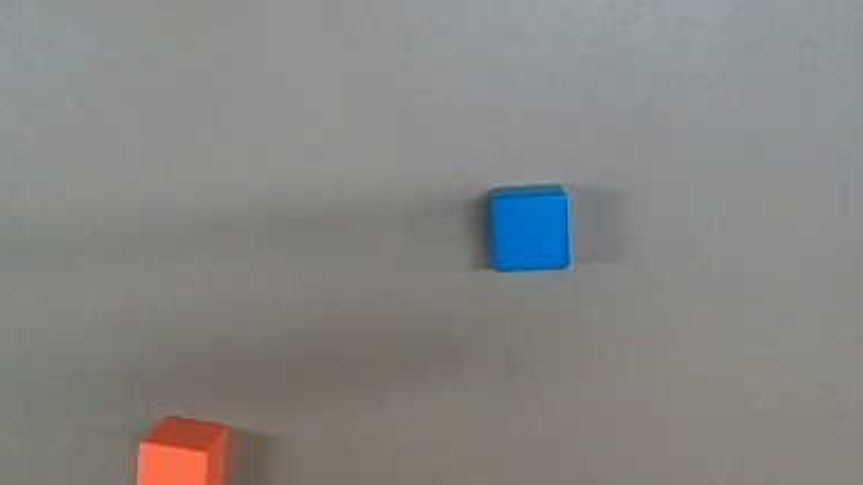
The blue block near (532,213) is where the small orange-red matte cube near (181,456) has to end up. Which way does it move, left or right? Right.
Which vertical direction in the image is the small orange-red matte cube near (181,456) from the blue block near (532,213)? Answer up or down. Down.
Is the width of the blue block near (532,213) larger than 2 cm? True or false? True.
